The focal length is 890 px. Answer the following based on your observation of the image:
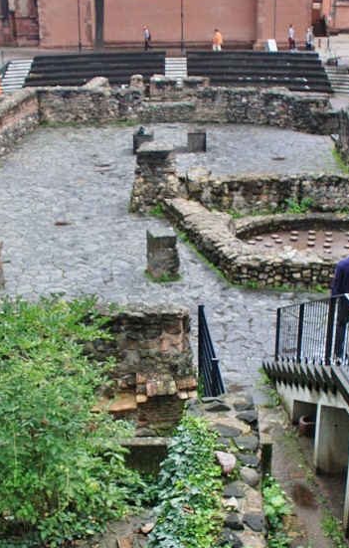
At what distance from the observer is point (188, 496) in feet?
23.8

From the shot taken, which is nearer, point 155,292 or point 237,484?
point 237,484

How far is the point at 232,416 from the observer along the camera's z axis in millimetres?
8779

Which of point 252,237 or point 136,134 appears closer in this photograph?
point 252,237

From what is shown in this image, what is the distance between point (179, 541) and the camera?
22.1 ft

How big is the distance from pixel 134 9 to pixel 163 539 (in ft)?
131

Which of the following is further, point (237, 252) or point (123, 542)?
point (237, 252)

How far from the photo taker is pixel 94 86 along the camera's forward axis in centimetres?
3372

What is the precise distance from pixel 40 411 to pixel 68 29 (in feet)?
126

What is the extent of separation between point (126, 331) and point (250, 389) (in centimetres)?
218

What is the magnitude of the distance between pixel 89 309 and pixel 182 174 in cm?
1194

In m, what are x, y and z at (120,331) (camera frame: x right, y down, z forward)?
(-0.70, 0.76, 11.62)

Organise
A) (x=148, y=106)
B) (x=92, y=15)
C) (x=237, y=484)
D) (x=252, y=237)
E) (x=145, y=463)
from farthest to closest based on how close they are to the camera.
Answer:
(x=92, y=15)
(x=148, y=106)
(x=252, y=237)
(x=145, y=463)
(x=237, y=484)

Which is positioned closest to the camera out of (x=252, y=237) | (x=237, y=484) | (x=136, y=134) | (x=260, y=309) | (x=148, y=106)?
(x=237, y=484)

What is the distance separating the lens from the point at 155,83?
110 ft

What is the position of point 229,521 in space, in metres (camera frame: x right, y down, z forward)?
(0.44, 1.99, 7.02)

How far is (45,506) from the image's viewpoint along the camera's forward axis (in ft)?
27.5

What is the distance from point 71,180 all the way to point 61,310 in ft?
49.9

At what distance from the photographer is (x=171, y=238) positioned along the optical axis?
1599 centimetres

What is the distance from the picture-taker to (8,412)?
25.5 ft

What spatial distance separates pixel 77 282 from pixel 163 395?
461 centimetres

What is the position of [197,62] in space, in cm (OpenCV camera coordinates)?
(95, -894, 3874)

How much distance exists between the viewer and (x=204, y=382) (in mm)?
11568
